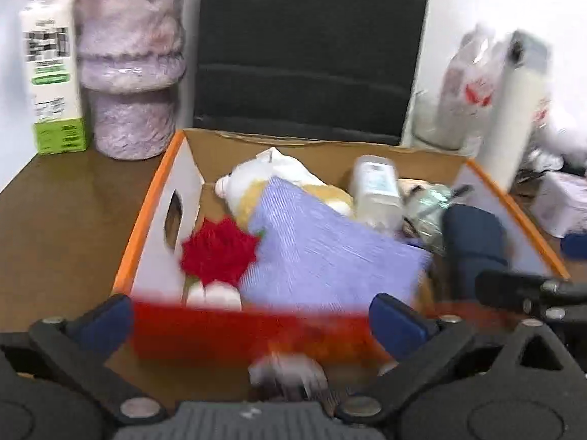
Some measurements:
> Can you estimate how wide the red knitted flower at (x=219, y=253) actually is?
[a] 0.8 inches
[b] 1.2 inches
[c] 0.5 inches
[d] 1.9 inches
d
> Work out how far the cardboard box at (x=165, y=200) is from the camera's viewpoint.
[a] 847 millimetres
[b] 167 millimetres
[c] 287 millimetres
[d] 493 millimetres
c
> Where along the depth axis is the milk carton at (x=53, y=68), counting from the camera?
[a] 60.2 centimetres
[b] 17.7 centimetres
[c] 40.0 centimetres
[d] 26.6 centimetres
c
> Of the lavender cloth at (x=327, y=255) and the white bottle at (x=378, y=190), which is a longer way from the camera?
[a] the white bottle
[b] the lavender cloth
a
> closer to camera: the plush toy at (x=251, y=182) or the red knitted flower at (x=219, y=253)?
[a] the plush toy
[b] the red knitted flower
b
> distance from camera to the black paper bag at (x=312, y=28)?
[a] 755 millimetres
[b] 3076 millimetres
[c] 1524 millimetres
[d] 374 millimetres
d
